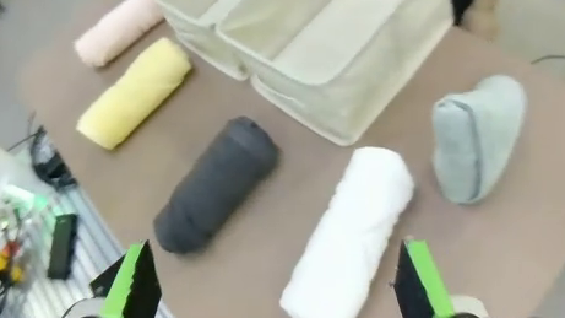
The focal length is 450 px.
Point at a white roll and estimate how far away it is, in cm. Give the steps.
Position in the image: (351, 238)
Edges: (317, 224), (382, 255)
Apparent size = sqrt((382 - 317)^2 + (255 - 224)^2) = 72 px
Physical size ≈ 8.2 cm
Distance = focal length * physical size / apparent size = 450 * 8.2 / 72 = 51.2 cm
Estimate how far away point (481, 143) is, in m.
0.394
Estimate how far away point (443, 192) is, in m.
0.514
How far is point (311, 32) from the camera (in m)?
0.733
